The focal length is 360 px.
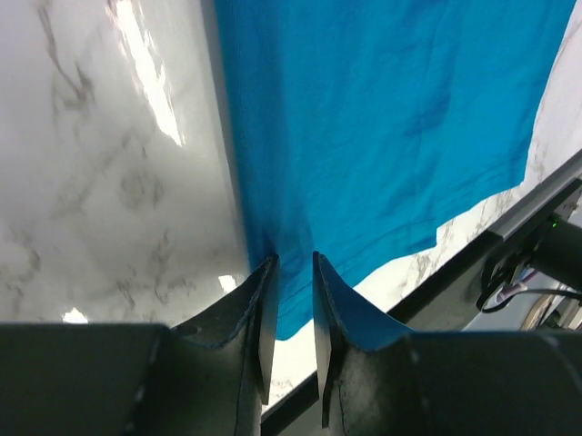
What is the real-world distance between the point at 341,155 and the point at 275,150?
0.034 m

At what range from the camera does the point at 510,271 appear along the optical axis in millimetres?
373

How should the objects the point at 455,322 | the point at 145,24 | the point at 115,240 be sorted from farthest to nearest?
the point at 455,322 → the point at 115,240 → the point at 145,24

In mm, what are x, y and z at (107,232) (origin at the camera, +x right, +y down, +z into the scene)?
(-55, 4, 103)

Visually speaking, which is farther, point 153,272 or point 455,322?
point 455,322

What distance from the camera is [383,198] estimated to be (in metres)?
0.180

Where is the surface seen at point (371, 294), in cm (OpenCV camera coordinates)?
(4.8, 4.8, 22.7)

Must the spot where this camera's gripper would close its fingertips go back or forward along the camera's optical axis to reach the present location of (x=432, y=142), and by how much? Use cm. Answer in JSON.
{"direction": "forward", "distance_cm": 3.9}

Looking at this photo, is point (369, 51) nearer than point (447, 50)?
Yes

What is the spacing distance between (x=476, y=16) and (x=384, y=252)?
0.412ft

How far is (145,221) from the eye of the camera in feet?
0.356

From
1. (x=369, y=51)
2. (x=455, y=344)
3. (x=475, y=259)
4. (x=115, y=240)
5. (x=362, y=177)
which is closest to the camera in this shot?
(x=455, y=344)

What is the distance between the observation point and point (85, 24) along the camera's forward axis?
7.8cm

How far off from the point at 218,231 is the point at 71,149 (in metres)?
0.053

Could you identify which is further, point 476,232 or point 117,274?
point 476,232

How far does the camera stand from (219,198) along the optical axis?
12.1cm

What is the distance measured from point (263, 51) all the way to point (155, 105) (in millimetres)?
35

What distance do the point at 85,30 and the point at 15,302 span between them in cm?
7.3

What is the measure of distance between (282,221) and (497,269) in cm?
30.0

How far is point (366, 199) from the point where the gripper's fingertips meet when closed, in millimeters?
51

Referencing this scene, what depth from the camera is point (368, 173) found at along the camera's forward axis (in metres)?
0.164

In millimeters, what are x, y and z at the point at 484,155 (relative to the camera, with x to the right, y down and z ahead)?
(124, -42, 233)

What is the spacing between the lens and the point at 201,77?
9.9 centimetres

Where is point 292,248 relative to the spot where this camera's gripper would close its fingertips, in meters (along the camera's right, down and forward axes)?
(0.000, -0.006, 0.005)

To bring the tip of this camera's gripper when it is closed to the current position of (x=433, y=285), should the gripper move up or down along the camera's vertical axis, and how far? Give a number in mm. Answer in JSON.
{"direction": "down", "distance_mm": 38}

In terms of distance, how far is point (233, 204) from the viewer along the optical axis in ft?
0.415

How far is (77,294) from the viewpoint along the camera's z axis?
0.347ft
